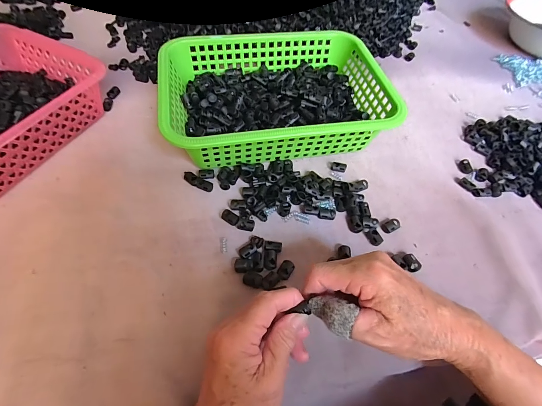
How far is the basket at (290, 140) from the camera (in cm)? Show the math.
Endpoints: (158, 116), (407, 105)
Actual size ≈ 35.6 cm
Size in pixels = √((407 - 158)² + (116 - 105)²) = 249 px
Focal length ≈ 290 px
Distance from the camera = focal length × actual size / size in pixels = 290 × 35.6 / 249 = 41.5 cm
